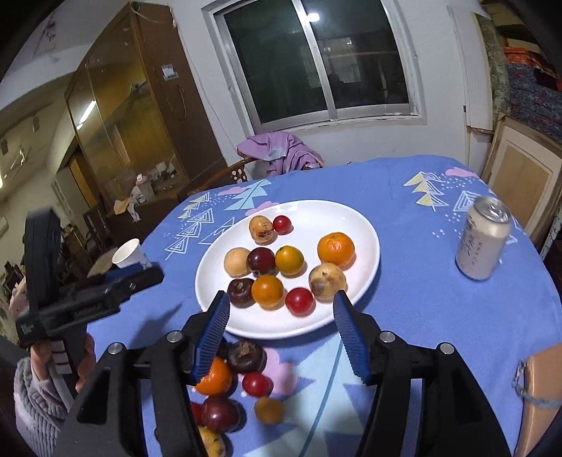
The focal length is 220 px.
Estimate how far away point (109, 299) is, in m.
0.123
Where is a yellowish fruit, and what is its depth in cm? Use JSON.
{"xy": [326, 278], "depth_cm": 22.5}
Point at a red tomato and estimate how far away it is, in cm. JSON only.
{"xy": [299, 300], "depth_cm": 22.2}
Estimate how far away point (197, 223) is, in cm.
51.7
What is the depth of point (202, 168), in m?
1.264
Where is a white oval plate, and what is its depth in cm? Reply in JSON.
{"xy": [315, 219], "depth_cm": 36.0}
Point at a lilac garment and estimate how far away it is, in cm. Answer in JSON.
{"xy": [285, 153], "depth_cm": 102.1}
